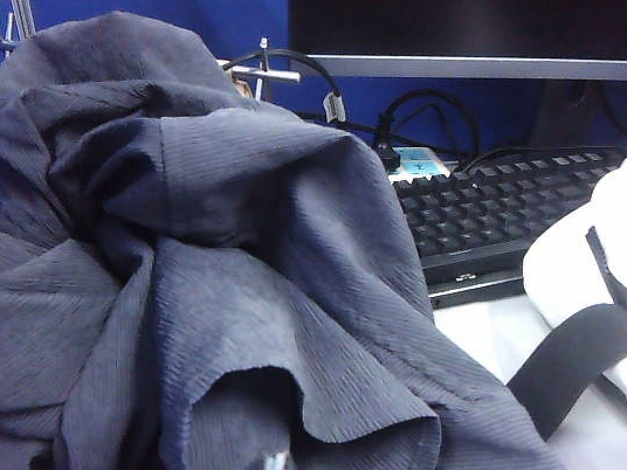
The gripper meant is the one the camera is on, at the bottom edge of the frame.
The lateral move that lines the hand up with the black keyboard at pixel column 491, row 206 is fourteen centimetres to the right.
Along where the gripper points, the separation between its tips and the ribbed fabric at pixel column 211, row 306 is nine centimetres.
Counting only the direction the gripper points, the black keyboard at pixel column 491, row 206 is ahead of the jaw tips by thirty-three centimetres.
